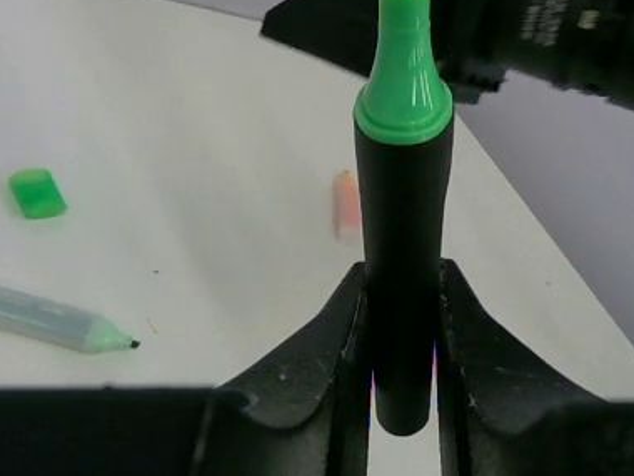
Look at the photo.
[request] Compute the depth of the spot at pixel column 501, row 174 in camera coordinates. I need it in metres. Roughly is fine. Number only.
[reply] 0.89
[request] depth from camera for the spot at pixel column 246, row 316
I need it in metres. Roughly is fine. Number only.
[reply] 0.49
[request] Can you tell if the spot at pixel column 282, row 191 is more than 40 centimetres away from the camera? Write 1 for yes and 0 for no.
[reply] 1
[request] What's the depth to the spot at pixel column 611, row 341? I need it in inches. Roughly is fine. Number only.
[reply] 29
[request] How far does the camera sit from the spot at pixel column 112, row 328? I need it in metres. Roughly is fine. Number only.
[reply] 0.42
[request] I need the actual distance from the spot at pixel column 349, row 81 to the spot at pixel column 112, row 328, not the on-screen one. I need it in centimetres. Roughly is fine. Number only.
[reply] 51
